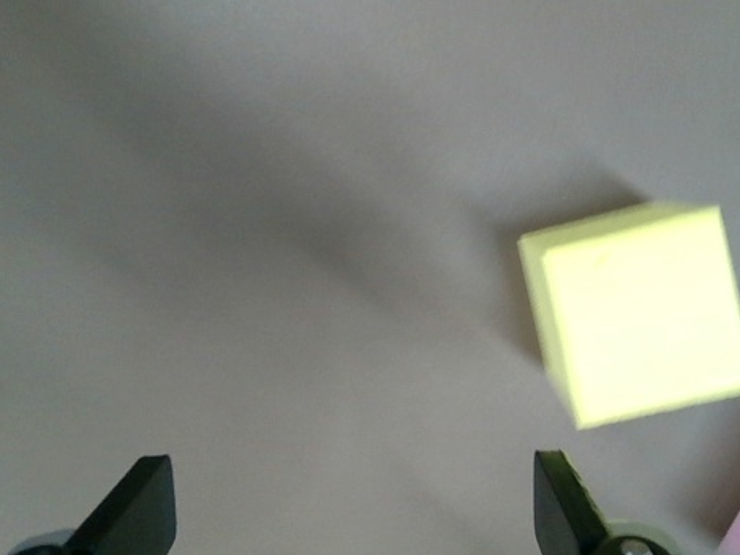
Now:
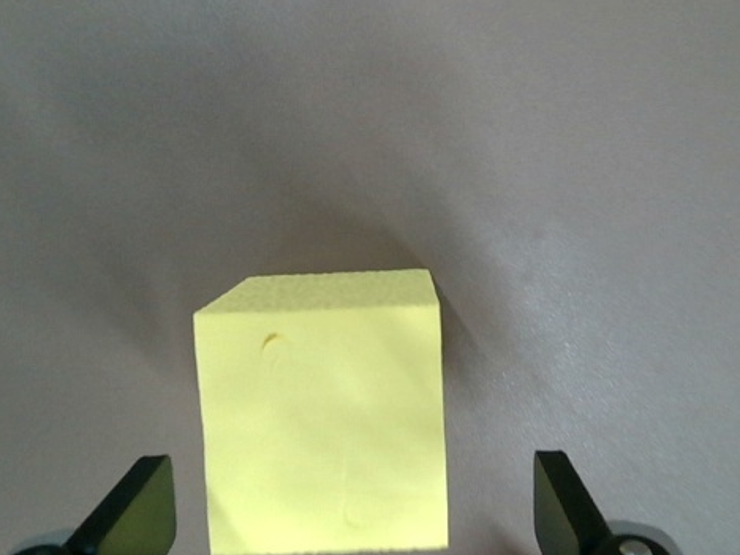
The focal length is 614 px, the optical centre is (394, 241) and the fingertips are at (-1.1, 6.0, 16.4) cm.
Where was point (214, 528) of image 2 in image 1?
[581, 401]
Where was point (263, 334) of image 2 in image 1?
[596, 255]
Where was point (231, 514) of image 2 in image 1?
[593, 386]
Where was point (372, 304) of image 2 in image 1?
[667, 220]
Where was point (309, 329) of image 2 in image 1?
[628, 246]
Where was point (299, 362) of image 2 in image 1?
[626, 270]
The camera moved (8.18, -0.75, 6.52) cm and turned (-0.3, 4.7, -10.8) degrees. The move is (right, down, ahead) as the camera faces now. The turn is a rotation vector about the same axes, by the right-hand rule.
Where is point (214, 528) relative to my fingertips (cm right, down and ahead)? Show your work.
Same point in image 1: (581, 401)
Lens distortion: small
Without the rotation = (581, 401) rotated by (0.3, -4.7, 10.8) degrees = (495, 421)
Shift in x = 495 - 214 = 281 px
Pixels from centre = 495 - 394 = 101 px
Depth = (focal length × move right - pixels from centre × move ahead) / shift = (614 × 8.18 - 101 × 6.52) / 281 = (5022.52 - 658.52) / 281 = 4364 / 281 = 15.5 cm
Right of the camera = (x - centre x) × depth / focal length = (214 - 394) × 15.5 / 614 = -4.5 cm
Down from the camera = (y - centre y) × depth / focal length = (528 - 241) × 15.5 / 614 = 7.2 cm
From the fingertips = (right, down, depth) - fingertips = (-4.5, 7.2, 15.5) - (-1.1, 6.0, 16.4) = (-3.4, 1.2, -0.9) cm
Would closing now pinch that exact spot? maybe
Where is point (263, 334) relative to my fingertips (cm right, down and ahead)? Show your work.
Same point in image 1: (596, 255)
Lens distortion: small
Without the rotation = (596, 255) rotated by (0.3, -4.7, 10.8) degrees = (536, 284)
Shift in x = 536 - 263 = 273 px
Pixels from centre = 536 - 394 = 142 px
Depth = (focal length × move right - pixels from centre × move ahead) / shift = (614 × 8.18 - 142 × 6.52) / 273 = (5022.52 - 925.84) / 273 = 4096.68 / 273 = 15.0 cm
Right of the camera = (x - centre x) × depth / focal length = (263 - 394) × 15.0 / 614 = -3.2 cm
Down from the camera = (y - centre y) × depth / focal length = (334 - 241) × 15.0 / 614 = 2.3 cm
From the fingertips = (right, down, depth) - fingertips = (-3.2, 2.3, 15.0) - (-1.1, 6.0, 16.4) = (-2.1, -3.7, -1.4) cm
Would closing now pinch that exact spot? no
